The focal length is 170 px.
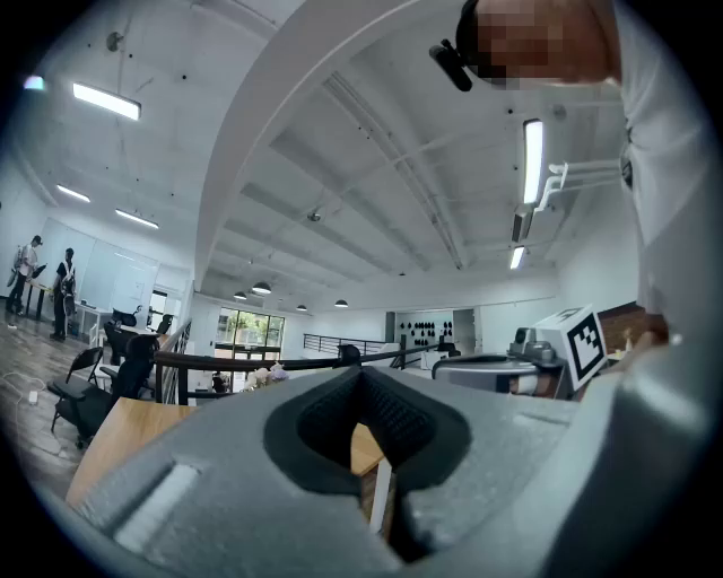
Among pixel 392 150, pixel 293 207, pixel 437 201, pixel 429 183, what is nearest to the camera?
pixel 392 150

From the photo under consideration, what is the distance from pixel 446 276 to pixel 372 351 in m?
3.924

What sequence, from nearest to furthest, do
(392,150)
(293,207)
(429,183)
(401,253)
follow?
(392,150)
(429,183)
(293,207)
(401,253)

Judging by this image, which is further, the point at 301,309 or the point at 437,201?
the point at 301,309

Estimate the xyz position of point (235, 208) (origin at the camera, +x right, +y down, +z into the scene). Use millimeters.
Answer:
(-2962, -1826, 3267)

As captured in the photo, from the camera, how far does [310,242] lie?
15.430ft

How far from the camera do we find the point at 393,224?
12.622 feet

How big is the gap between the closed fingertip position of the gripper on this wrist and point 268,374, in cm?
92.7

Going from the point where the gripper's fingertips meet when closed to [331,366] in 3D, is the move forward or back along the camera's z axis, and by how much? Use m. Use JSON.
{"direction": "forward", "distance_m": 1.424}

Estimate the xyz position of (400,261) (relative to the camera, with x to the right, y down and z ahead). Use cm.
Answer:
(133.3, -83.9, 572.3)

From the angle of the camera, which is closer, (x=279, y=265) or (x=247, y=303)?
(x=279, y=265)

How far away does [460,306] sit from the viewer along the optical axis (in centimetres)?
520.6

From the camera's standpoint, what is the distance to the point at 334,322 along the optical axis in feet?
22.539

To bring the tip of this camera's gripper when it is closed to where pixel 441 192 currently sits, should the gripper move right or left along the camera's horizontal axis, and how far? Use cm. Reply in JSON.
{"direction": "right", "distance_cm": 137.2}

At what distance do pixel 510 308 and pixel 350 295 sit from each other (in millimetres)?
5806

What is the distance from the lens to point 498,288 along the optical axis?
4608mm

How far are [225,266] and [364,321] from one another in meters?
5.979

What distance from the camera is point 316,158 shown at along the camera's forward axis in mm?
2267

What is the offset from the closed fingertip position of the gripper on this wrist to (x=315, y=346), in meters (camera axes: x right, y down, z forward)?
(-1.862, 2.395, 6.437)

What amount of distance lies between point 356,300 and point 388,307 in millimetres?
1344

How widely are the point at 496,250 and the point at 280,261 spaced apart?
6.905 metres

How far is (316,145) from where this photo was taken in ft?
6.691

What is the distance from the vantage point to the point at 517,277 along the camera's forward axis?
4284 millimetres

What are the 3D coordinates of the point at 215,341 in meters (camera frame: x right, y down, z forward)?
(-6.249, 2.392, 5.764)

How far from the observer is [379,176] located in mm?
2560

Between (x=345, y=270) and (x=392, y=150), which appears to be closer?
(x=392, y=150)

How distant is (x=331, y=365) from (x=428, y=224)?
3.570 meters
